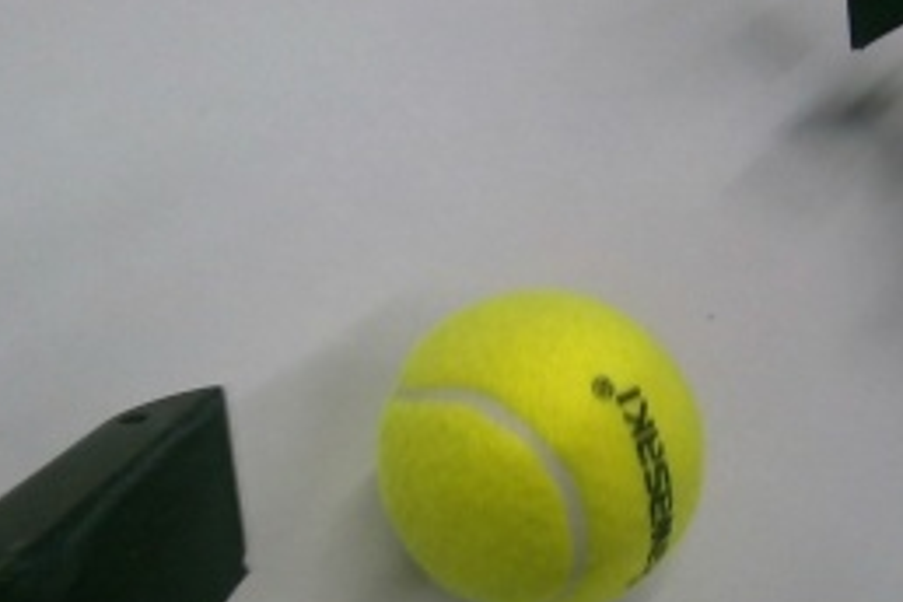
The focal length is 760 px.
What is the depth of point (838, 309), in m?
0.269
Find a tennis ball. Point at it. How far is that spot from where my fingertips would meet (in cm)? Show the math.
Where the fingertips would meet: pixel (600, 416), depth: about 11.2 cm
Tennis ball: pixel (540, 439), depth: about 12.8 cm
Ahead = object depth - fingertip depth = 12.8 - 11.2 = 1.6 cm
Right of the fingertips: about -0.8 cm
Down from the fingertips: about 0.4 cm
Straight-line distance = sqrt(ahead^2 + right^2 + down^2) = sqrt(1.6^2 + (-0.8)^2 + 0.4^2) = 1.8 cm
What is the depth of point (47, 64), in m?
0.204
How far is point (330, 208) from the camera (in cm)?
21.3
